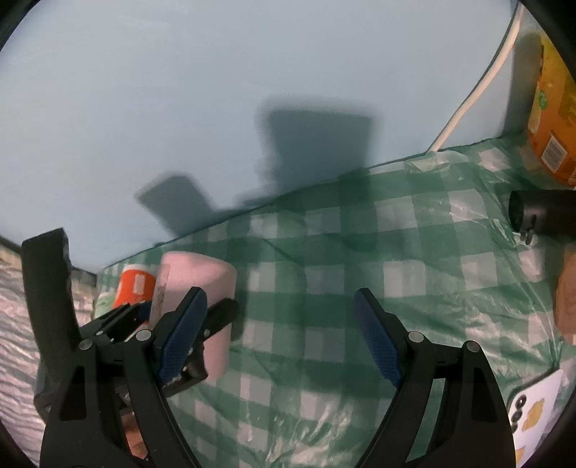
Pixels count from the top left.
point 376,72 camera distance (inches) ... 4.6
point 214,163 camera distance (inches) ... 8.2
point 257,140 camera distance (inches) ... 7.3
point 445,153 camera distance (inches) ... 6.4
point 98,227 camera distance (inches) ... 12.1
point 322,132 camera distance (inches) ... 7.0
